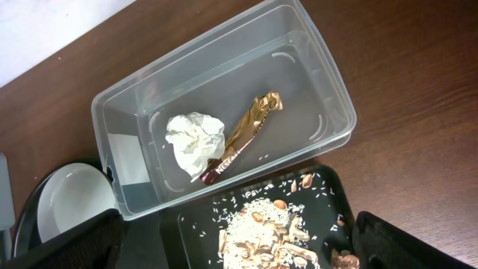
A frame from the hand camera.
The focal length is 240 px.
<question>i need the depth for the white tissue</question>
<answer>Its depth is about 35.5 cm.</answer>
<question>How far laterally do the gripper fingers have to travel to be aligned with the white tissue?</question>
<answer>Best guess: 6.2 cm left.</answer>
